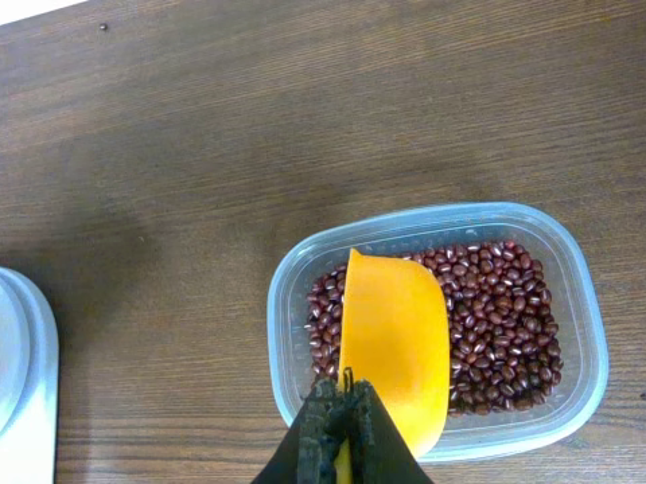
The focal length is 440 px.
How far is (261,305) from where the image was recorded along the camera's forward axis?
0.32 meters

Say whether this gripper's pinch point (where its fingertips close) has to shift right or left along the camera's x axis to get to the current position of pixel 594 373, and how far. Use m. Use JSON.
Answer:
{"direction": "right", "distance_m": 0.115}

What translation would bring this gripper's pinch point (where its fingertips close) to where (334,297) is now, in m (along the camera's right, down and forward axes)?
(0.001, -0.002, 0.159)

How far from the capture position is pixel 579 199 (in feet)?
0.90

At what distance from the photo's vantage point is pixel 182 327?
328mm

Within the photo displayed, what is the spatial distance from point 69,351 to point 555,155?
387 mm

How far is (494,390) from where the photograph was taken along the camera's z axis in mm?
223

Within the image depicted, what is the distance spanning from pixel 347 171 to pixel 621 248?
0.615ft

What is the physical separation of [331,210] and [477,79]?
0.14 m

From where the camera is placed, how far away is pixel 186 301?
0.33 metres

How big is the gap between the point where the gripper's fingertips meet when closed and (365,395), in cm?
1.4

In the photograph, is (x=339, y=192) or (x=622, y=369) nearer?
(x=622, y=369)

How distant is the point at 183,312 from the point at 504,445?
0.23 m

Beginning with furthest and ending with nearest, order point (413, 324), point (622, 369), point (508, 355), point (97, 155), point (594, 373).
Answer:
point (97, 155) → point (622, 369) → point (508, 355) → point (594, 373) → point (413, 324)

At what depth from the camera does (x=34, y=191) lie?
0.40 m

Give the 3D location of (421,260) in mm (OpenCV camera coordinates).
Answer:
(57, 10, 249)

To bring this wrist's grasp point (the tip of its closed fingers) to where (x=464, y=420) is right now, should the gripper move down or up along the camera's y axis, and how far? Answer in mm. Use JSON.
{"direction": "down", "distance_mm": 58}

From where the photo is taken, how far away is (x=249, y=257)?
0.33m

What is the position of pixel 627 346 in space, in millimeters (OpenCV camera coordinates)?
(182, 62, 248)

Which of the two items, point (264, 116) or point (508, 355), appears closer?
point (508, 355)

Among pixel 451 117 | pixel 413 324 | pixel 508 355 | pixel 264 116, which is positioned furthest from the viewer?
pixel 264 116

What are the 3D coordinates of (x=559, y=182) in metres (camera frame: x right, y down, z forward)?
(0.157, -0.040, 0.280)

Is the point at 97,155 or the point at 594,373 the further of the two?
the point at 97,155

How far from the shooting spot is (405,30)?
0.34m

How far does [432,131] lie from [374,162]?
47 mm

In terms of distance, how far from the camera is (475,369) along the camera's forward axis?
0.753ft

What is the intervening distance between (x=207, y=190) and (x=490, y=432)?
26.1 cm
